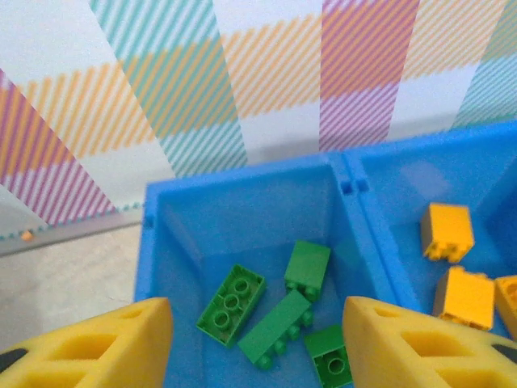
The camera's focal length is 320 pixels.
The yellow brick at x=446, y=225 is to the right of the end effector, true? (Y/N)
Y
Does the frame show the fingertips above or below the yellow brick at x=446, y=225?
The fingertips appear below the yellow brick at x=446, y=225 in the frame.
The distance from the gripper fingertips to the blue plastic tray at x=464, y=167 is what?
The gap is 24.3cm.
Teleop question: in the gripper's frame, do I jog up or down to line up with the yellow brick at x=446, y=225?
Move down.
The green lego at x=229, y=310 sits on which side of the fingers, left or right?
I'd say left.
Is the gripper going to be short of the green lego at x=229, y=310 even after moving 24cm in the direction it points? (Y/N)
N
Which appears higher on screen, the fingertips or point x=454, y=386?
In the 2D image, the fingertips appear higher than point x=454, y=386.
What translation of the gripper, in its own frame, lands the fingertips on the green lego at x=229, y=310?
Shift 2.2cm to the left, 13.6cm down and 13.3cm forward.
